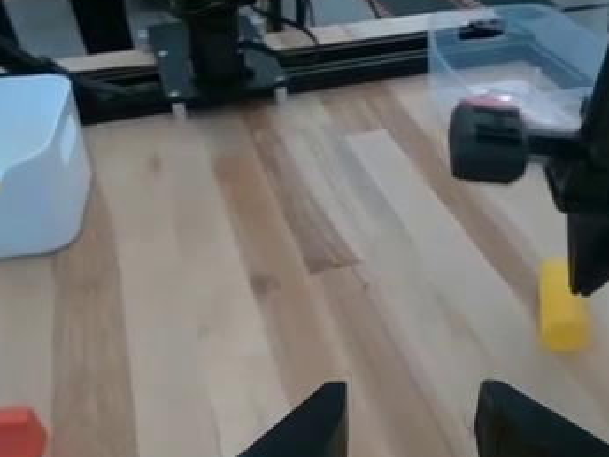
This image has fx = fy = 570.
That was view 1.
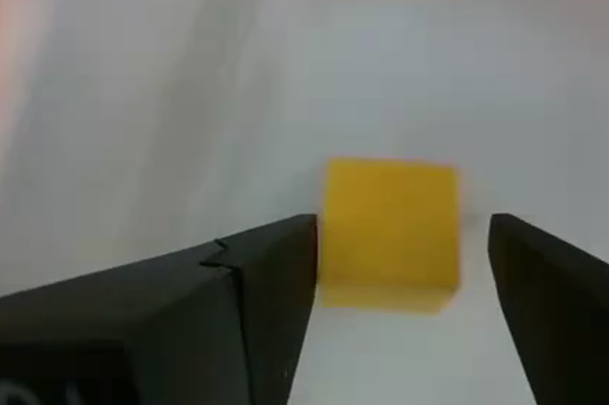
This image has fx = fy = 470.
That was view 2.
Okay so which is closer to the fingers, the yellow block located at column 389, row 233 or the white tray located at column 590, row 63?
The yellow block.
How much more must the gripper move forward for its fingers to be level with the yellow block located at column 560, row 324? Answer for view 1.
23.7 cm.
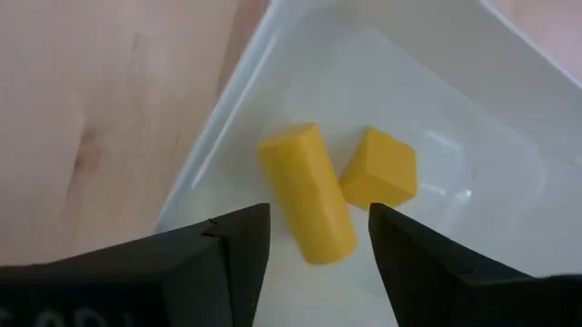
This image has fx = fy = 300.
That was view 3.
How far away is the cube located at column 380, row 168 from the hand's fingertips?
5.5 cm.
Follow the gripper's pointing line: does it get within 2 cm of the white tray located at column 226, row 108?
No.
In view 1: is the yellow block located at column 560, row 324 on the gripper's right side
Yes.
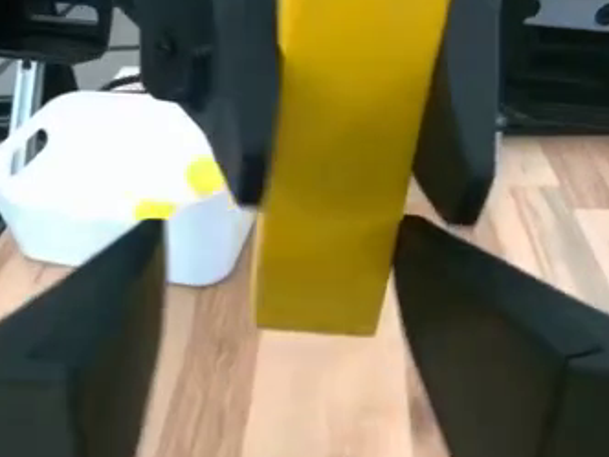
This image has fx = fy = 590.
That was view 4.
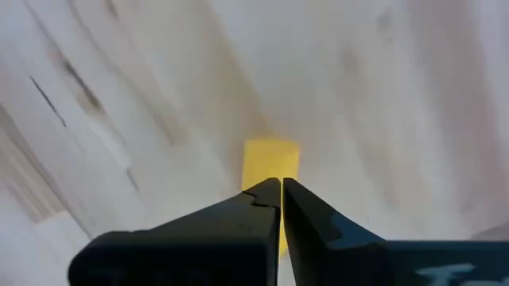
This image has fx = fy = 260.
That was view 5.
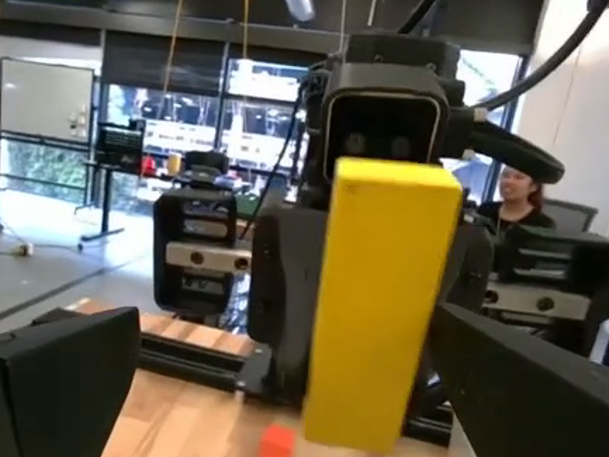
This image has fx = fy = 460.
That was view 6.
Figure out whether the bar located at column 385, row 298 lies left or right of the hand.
Right.
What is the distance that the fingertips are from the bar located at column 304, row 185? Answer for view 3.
2.5 cm.
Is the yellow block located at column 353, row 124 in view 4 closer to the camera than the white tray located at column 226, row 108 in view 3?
Yes.
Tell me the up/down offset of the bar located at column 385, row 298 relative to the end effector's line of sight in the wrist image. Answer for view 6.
Up by 0.9 cm.
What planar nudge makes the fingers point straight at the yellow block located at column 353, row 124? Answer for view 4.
Right by 1.0 cm, then up by 2.6 cm.
